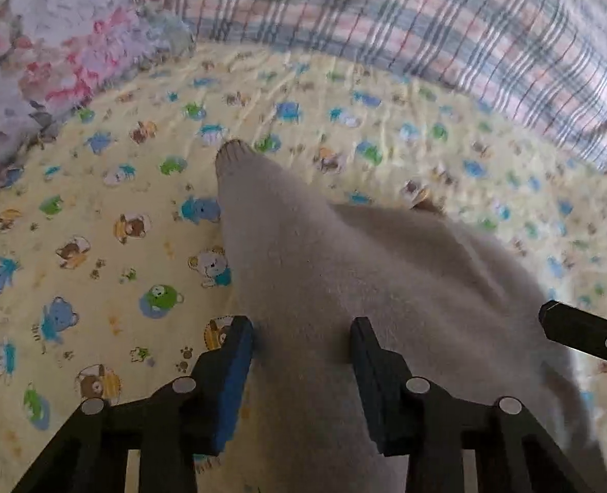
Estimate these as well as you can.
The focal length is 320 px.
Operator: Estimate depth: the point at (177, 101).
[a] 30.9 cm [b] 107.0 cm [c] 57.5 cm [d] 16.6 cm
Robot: [a]
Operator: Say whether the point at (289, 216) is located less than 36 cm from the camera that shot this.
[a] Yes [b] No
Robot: [a]
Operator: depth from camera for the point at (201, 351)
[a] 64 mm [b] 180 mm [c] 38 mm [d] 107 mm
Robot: [b]
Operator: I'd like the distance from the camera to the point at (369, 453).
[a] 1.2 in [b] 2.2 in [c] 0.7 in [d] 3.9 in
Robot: [d]
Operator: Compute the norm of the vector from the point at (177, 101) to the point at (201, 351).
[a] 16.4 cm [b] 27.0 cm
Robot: [b]
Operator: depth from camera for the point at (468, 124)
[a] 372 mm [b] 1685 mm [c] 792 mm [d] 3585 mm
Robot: [a]
